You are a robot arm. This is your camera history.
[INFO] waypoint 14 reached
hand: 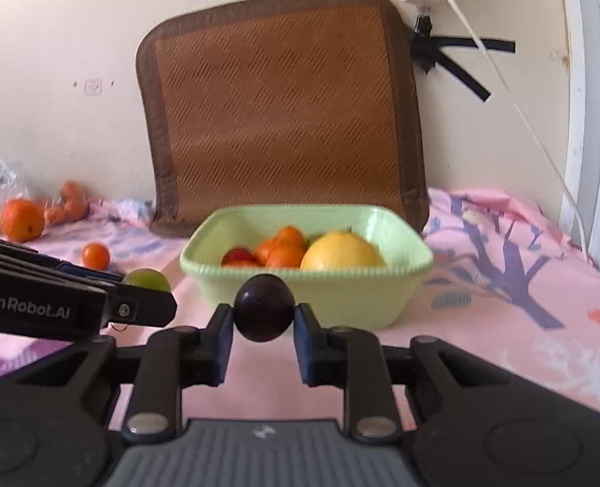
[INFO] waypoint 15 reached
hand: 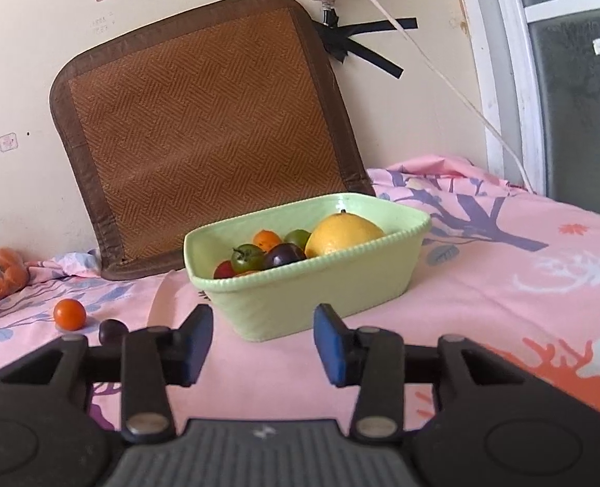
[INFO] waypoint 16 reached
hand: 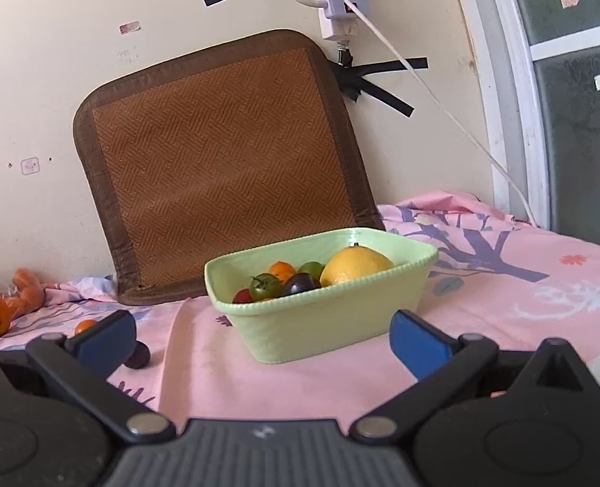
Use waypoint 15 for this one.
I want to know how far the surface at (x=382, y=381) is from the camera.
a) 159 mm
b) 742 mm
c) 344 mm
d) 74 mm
d
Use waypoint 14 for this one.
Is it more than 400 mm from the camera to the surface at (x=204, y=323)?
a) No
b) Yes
a
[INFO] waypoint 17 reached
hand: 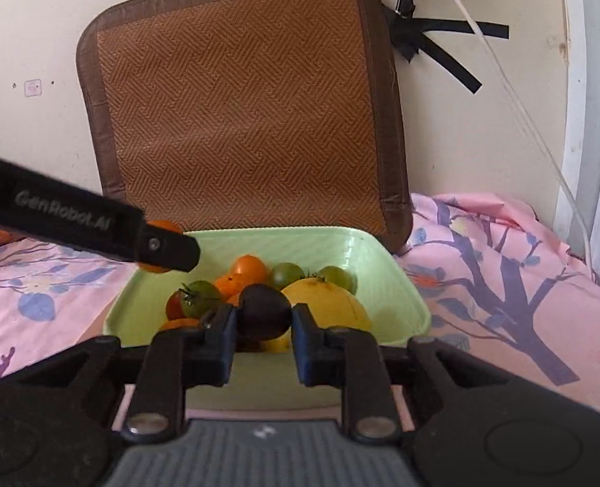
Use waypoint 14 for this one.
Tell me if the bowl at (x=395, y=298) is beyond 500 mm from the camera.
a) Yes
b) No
b
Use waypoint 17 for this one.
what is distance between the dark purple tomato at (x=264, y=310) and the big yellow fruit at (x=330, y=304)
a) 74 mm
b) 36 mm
a
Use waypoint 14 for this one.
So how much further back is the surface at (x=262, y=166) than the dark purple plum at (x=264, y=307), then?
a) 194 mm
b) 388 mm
b
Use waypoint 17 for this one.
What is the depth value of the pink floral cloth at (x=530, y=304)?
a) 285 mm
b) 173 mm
a
